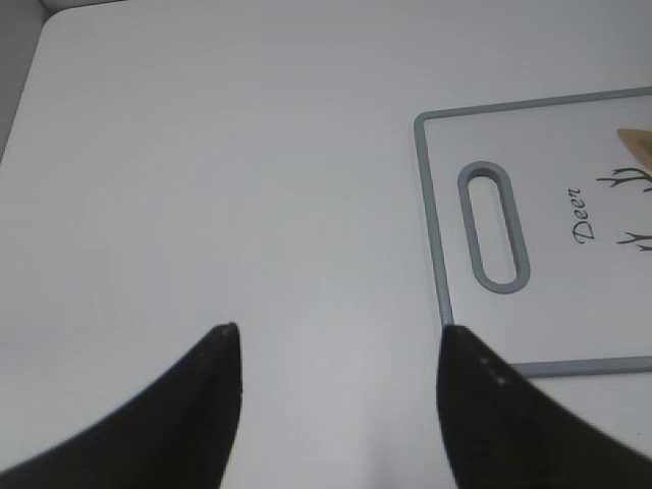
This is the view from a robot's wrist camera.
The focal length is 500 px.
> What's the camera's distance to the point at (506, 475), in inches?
~3.0 inches
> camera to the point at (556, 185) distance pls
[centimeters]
~39.7 centimeters
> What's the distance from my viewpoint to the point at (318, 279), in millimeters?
~395 millimeters
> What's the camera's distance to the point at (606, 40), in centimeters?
~45.6 centimeters
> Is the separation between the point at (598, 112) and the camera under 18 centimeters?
No
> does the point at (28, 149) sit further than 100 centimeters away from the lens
No
